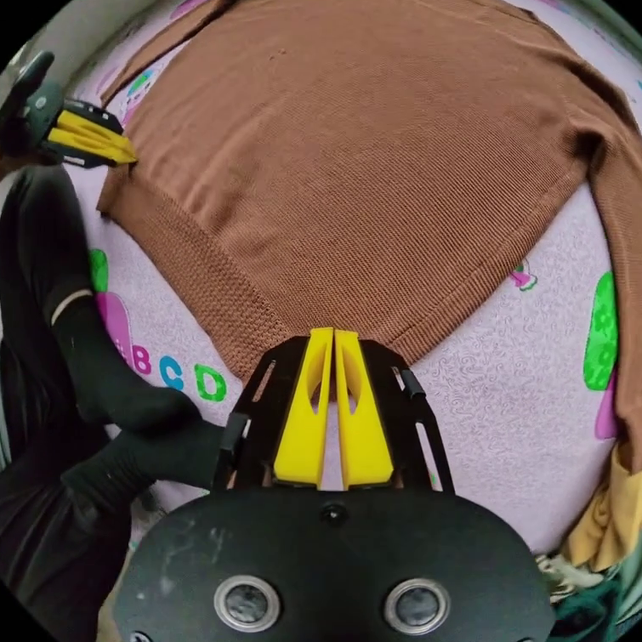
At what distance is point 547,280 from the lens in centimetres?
15.9

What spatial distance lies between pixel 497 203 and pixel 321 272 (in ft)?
0.547

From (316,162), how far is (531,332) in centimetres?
24.9

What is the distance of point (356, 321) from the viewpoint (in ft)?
0.631

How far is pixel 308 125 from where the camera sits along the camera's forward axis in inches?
6.87

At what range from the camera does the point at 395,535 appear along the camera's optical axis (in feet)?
0.122

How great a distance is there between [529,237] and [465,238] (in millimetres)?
65

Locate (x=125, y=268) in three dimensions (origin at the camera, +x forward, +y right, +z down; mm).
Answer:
(263, -271, -74)

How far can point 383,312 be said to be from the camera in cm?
18.8

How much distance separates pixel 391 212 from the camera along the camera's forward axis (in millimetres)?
176

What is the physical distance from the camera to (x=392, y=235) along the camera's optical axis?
0.179 m

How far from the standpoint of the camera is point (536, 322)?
0.168m

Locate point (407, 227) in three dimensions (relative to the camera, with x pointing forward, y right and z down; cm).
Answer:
(17.6, 6.9, -7.6)

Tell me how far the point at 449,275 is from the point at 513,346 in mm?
96

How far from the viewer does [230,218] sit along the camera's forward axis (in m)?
0.205

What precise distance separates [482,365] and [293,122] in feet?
0.931

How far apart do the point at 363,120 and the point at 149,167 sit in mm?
258

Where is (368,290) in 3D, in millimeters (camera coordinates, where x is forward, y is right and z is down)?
(188, 38, -25)
